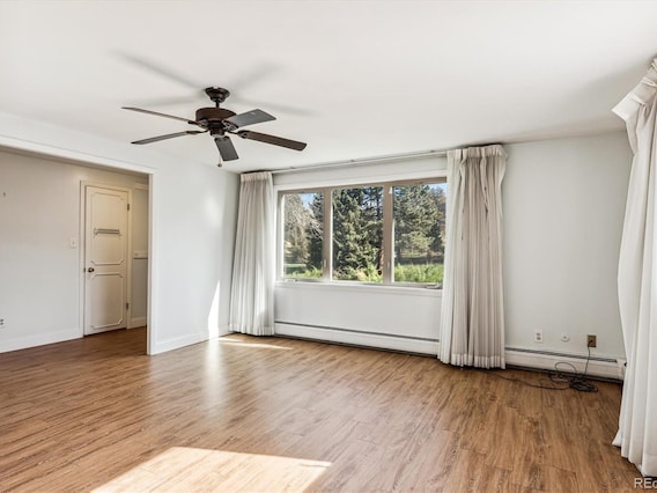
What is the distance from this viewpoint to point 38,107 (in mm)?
3166

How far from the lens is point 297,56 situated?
7.44ft

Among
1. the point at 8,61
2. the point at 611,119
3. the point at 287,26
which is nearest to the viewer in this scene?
the point at 287,26

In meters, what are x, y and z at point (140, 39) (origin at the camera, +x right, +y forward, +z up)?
(-1.02, 2.11, 1.12)

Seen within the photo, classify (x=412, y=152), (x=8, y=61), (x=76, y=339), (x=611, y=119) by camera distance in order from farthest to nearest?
(x=76, y=339), (x=412, y=152), (x=611, y=119), (x=8, y=61)

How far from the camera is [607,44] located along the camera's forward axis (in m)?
2.08

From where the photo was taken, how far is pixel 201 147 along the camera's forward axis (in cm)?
431

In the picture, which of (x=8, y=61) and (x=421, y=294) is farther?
(x=421, y=294)

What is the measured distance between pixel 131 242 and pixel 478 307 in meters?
5.14

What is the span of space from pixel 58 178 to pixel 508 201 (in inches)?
221

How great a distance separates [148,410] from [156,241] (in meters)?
2.18

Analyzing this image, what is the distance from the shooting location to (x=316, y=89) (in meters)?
2.74

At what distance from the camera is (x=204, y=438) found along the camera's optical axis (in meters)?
2.55

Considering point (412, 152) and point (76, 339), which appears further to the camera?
point (76, 339)

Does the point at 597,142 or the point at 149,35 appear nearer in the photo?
the point at 149,35

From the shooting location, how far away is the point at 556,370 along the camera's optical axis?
3.81 meters

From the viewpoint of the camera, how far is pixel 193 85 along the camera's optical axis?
105 inches

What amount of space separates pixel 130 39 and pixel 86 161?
232 cm

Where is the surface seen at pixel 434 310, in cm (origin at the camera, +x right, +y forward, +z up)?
(123, 444, -75)

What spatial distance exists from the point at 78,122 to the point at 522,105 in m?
3.82

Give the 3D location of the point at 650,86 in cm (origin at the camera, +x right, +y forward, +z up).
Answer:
(188, 219, 94)

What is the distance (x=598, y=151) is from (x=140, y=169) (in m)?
4.80

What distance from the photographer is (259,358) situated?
4403 mm
